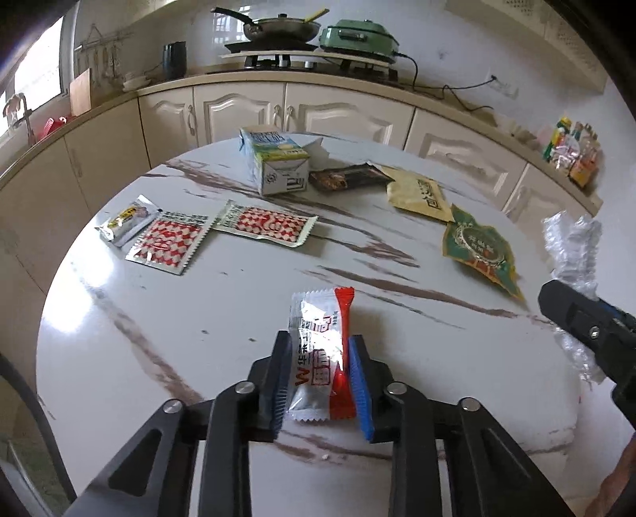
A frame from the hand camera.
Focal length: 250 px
Is the round marble table at (223, 306) at a shallower depth than the red-and-silver snack wrapper at (322, 350)?
[A] No [B] Yes
Answer: A
Calculate the distance from the small silver packet at (123, 219) to the round marble table at (223, 306).
[A] 9.4 cm [B] 15.9 cm
Answer: B
Would the small silver packet at (123, 219) be more than 10 cm from the camera in this shot?
[A] Yes [B] No
Answer: A
what is distance of point (181, 151) to the camera
[A] 41.9 cm [B] 19.1 cm [C] 91.6 cm
Answer: C
how much deeper in the frame is point (182, 130) than point (165, 258)
[A] 118.6 cm [B] 65.0 cm
Answer: B
